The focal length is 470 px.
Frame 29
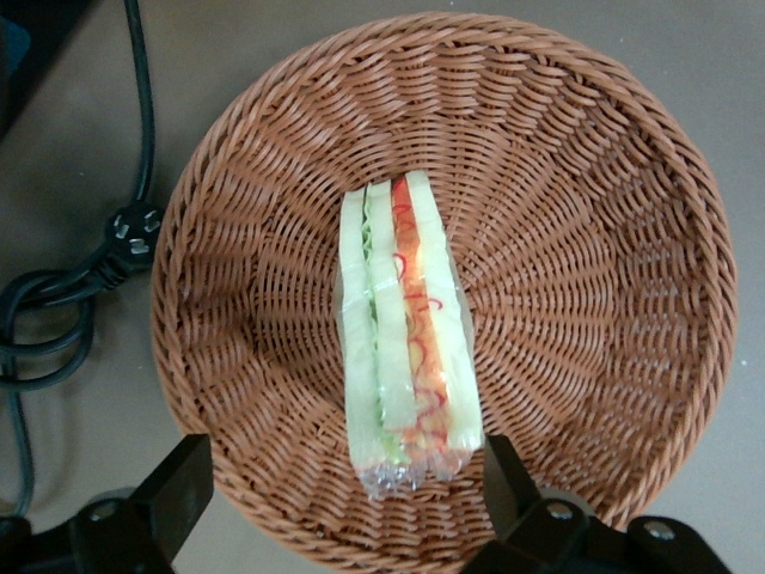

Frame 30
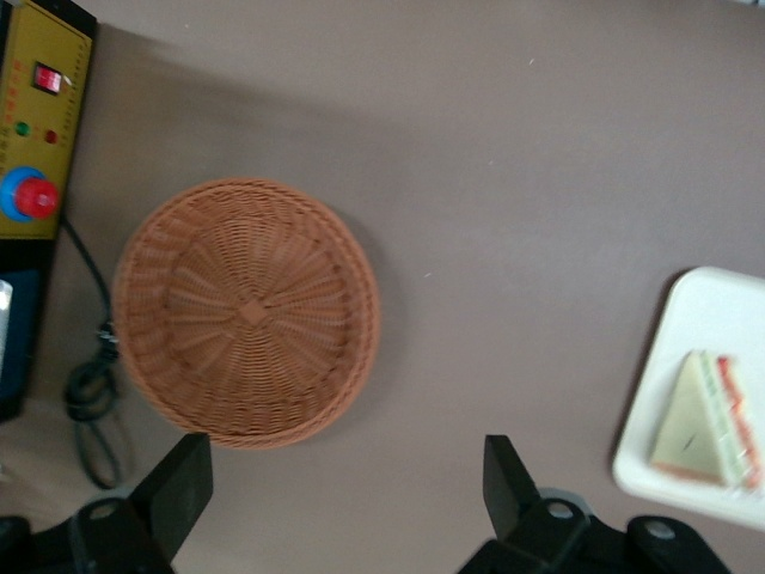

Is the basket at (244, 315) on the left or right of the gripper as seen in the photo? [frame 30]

Going by the photo, left.

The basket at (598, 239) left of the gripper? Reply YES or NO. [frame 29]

NO

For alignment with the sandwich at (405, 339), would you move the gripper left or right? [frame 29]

From what I can see, right.

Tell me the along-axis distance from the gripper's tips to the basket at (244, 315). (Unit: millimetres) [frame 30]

Close to 369 mm.

